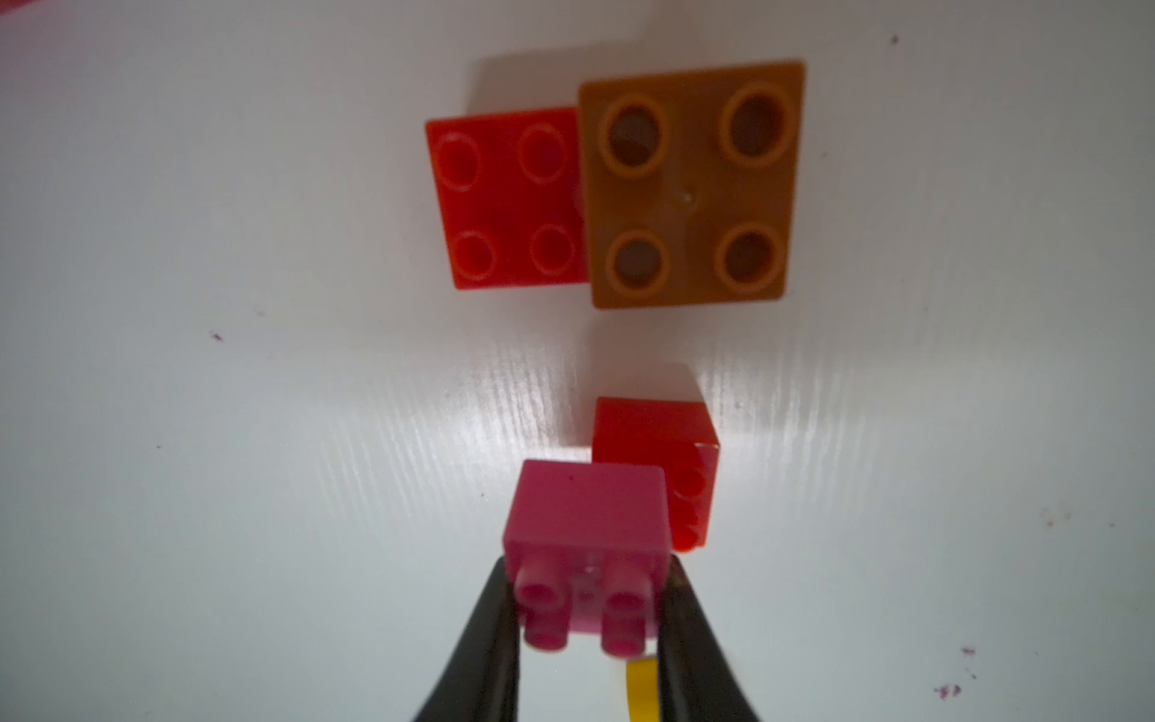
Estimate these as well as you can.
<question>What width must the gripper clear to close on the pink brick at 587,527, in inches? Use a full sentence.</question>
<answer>The true width of the pink brick at 587,527 is 1.3 inches.</answer>
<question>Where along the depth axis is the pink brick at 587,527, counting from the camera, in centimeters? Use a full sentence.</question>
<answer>The camera sees the pink brick at 587,527 at a depth of 7.9 centimeters.</answer>
